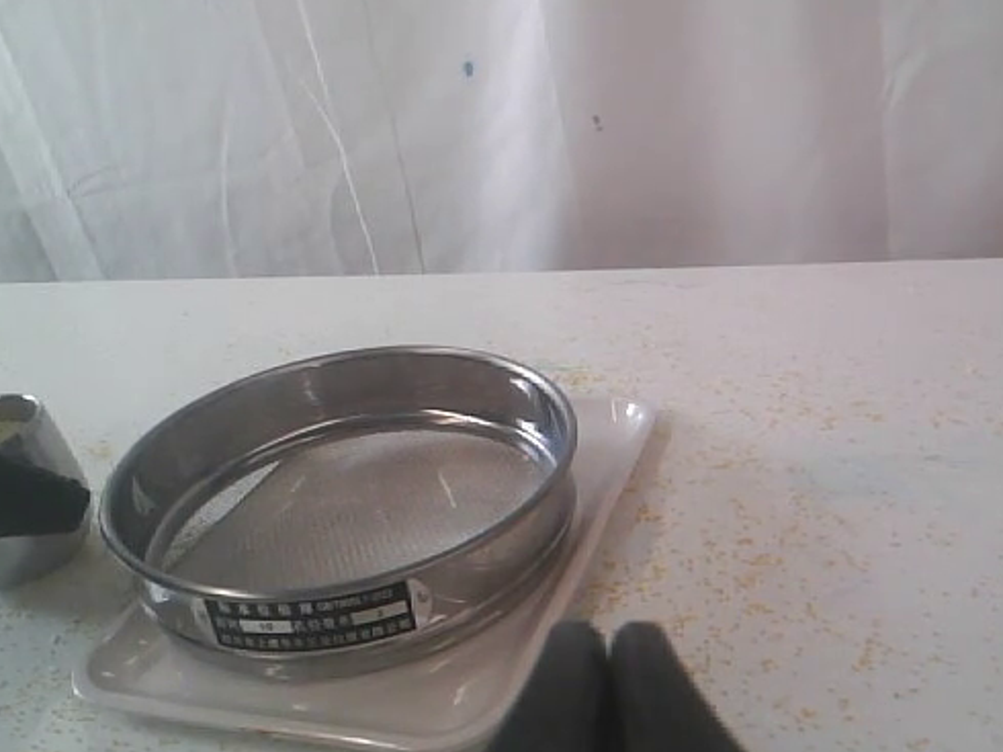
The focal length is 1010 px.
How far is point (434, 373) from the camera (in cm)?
53.1
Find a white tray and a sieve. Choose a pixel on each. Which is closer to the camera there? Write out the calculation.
White tray: pixel (432, 705), depth ≈ 37.8 cm
Sieve: pixel (369, 500), depth ≈ 50.0 cm
Depths: 37.8 < 50.0
Closer to the camera: white tray
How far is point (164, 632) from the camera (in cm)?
42.2
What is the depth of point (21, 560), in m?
0.483
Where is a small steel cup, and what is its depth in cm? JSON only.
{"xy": [13, 423], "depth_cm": 48.2}
